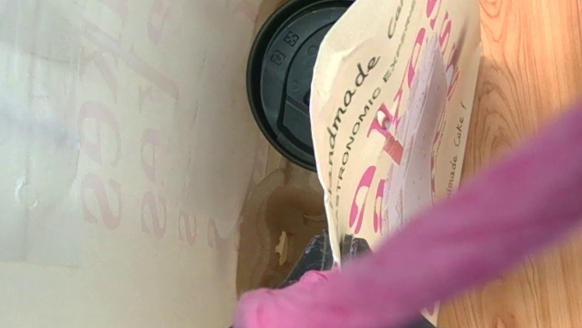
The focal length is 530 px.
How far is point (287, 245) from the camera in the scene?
329 millimetres

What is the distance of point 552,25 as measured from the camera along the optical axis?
1.180 feet

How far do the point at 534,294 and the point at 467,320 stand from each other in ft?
0.15

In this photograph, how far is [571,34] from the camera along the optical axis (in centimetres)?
35.5

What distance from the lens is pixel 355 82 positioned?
116mm

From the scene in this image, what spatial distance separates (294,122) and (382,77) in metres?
0.15

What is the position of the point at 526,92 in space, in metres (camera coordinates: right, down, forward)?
(0.163, -0.049, 0.354)

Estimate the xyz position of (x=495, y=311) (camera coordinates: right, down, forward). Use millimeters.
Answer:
(133, 95, 329)

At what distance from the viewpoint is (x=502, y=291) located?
1.083ft

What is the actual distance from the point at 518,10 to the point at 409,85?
27.4 cm

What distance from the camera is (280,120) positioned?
0.922 ft

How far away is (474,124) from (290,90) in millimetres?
147

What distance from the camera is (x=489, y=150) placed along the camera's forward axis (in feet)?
1.15

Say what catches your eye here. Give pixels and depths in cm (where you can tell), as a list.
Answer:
- pink handle (557, 180)
- bag wall (396, 106): 13.8 cm
- lid (292, 69): 28.2 cm

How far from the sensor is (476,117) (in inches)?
14.09
